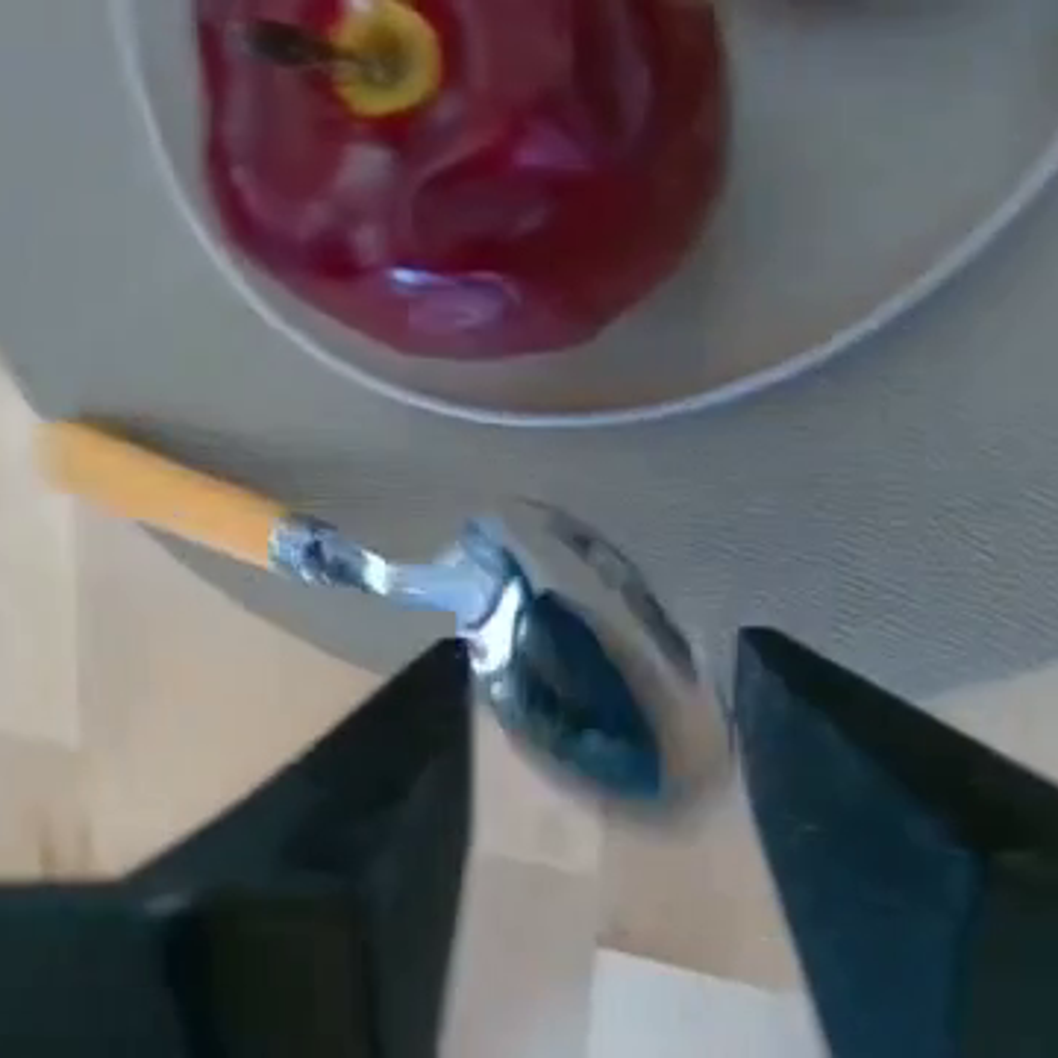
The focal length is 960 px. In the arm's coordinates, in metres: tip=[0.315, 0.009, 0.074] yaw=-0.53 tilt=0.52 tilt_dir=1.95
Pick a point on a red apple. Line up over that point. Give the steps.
Red apple: pixel (465, 145)
Where the gripper would land: (718, 616)
Error right in the picture ≈ -0.014 m
Error up in the picture ≈ 0.061 m
Picture right, in the arm's axes = (cos(yaw), sin(yaw)) = (cos(-0.53), sin(-0.53)) = (0.863, -0.506)
Picture up, in the arm's axes = (-sin(yaw), cos(yaw)) = (0.506, 0.863)
Move = error right · picture right + error up · picture up = -0.014 · (0.863, -0.506) + 0.061 · (0.506, 0.863) = (0.019, 0.060) m
Goal = tip + move = (0.315, 0.009) + (0.019, 0.060) = (0.334, 0.069) m
Length of the move = √(0.019² + 0.060²) = 0.063 m
Lined up already (within 0.02 m)? 0.063 ≥ 0.02, so no
